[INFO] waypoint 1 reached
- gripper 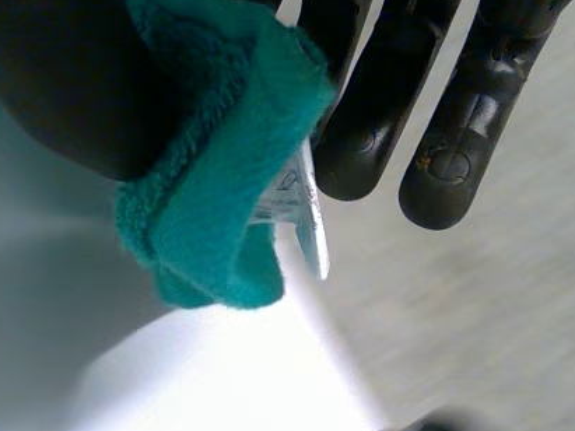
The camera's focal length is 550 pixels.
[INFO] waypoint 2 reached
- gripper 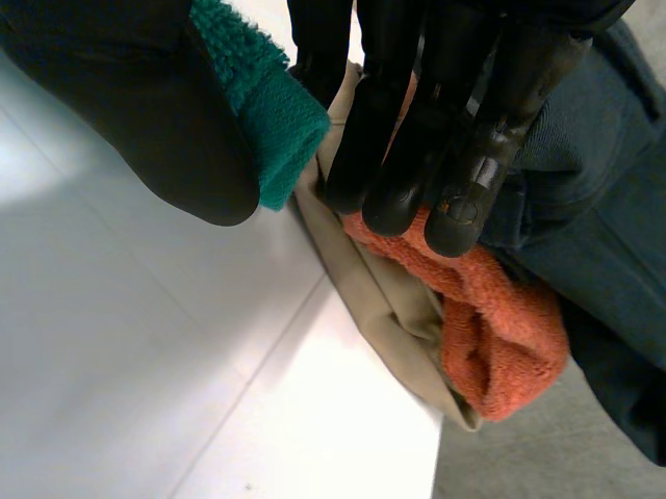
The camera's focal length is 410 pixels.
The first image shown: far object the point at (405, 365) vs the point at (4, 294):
point at (405, 365)
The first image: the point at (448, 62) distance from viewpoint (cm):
53
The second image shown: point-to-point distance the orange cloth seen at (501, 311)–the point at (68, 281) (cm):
18
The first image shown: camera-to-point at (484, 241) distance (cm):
55
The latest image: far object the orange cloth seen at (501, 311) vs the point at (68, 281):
orange cloth seen at (501, 311)
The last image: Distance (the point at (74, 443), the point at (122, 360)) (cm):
3
